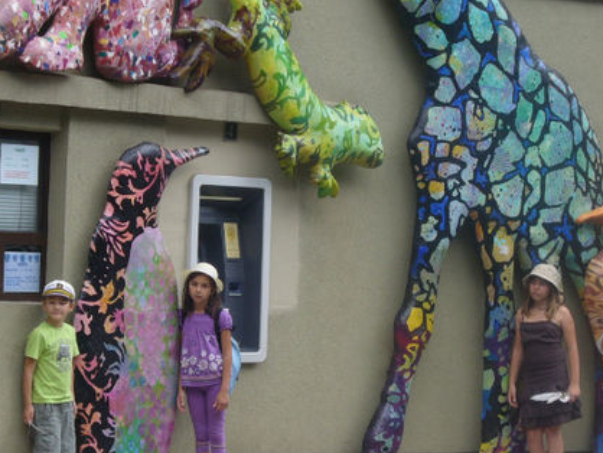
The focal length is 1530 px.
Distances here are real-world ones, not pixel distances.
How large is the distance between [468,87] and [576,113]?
102cm

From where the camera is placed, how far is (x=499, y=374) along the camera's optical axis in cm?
1135

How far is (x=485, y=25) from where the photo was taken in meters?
11.3

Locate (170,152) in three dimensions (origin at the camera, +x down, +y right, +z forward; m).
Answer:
(-0.49, -0.86, 10.12)

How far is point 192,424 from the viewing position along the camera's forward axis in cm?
1024

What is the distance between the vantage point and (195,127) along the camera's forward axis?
10408 millimetres

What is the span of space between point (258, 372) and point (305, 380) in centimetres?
39

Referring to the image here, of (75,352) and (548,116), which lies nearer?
(75,352)

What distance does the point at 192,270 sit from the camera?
993cm

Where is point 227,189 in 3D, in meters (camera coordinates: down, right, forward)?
(-0.25, -0.51, 10.58)

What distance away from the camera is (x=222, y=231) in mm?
10668

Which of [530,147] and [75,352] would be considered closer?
[75,352]

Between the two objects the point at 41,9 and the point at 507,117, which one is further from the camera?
the point at 507,117

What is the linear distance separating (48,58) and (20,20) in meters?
0.31

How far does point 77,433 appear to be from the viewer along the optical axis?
31.6ft

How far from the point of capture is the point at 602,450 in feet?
38.9

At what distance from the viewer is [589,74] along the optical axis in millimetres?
12148

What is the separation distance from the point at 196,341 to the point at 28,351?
114cm

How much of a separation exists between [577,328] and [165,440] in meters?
3.71

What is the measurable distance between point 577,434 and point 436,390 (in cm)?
139

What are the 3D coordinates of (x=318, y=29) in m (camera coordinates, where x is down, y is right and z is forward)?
(-1.40, 0.12, 10.92)
